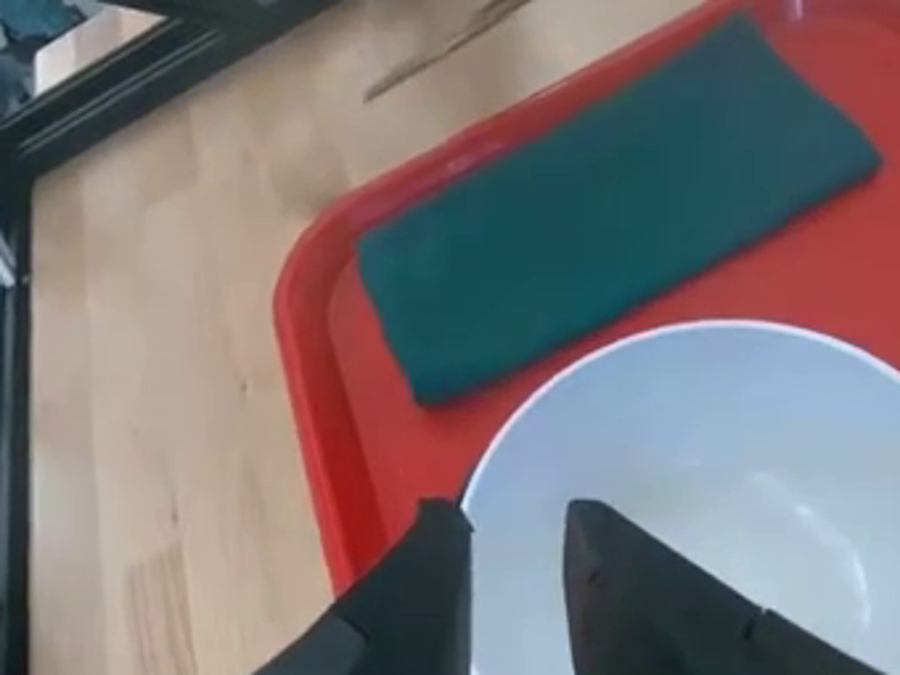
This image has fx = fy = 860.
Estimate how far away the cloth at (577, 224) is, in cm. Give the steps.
True size: about 23.6 cm
Edges: (385, 334), (813, 90)
Size in the image = sqrt((813 - 385)^2 + (334 - 90)^2) = 493 px
Depth = focal length * true size / size in the image = 860 * 23.6 / 493 = 41.2 cm
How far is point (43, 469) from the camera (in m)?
0.48
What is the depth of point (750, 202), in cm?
38.6
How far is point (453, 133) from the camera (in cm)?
49.6
